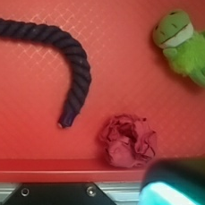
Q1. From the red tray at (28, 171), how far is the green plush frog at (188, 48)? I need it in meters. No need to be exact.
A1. roughly 0.18 m

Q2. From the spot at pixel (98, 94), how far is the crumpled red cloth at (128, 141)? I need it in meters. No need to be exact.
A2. roughly 0.05 m

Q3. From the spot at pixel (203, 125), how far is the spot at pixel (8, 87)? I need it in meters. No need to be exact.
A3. roughly 0.19 m

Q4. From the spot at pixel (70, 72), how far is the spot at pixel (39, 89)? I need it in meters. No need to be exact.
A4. roughly 0.03 m

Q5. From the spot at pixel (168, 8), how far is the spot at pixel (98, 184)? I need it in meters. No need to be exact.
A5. roughly 0.18 m

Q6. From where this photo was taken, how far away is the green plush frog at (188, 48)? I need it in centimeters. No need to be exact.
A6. roughly 29 cm

